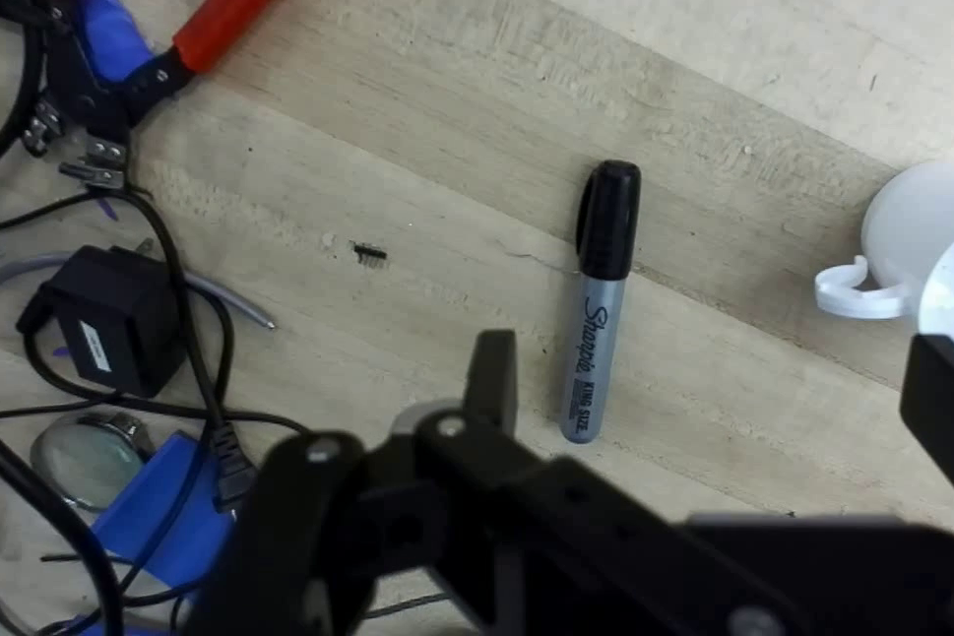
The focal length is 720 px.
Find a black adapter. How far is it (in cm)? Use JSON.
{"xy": [121, 320], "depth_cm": 30.9}
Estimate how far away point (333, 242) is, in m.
0.343
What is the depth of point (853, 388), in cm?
35.3
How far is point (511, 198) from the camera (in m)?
0.329
